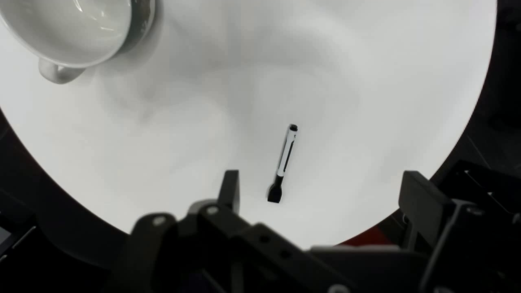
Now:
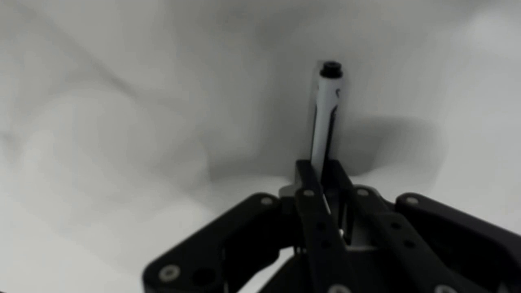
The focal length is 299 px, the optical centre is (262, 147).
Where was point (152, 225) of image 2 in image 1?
[202, 187]
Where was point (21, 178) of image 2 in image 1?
[151, 158]
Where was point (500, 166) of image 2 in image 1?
[352, 171]
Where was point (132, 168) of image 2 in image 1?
[201, 158]
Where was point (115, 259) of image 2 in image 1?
[178, 205]
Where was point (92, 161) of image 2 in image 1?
[185, 154]
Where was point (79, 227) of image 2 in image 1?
[167, 185]
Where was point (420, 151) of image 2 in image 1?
[320, 161]
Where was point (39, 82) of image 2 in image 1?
[176, 121]
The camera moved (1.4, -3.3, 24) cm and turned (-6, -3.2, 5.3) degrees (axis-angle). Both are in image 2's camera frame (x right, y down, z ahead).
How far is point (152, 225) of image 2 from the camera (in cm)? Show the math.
In image 1: (202, 187)
Lens distortion: small
Without the rotation = (202, 187) rotated by (6, 3.2, -5.3) degrees = (222, 160)
Disparity in x = 222 - 152 = 70 px
Pixels from centre = 222 - 262 = -40 px
Depth = (focal length · move right - pixels from centre · move ahead) / disparity = (299 · 1.4 - (-40) · 24) / 70 = (418.6 - (-960)) / 70 = 1378.6 / 70 = 19.7 cm
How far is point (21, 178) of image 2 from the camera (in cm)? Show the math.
In image 1: (151, 158)
Lens distortion: small
Without the rotation = (151, 158) rotated by (6, 3.2, -5.3) degrees = (170, 136)
Disparity in x = 170 - 21 = 149 px
Pixels from centre = 170 - 262 = -92 px
Depth = (focal length · move right - pixels from centre · move ahead) / disparity = (299 · 1.4 - (-92) · 24) / 149 = (418.6 - (-2208)) / 149 = 2626.6 / 149 = 17.6 cm
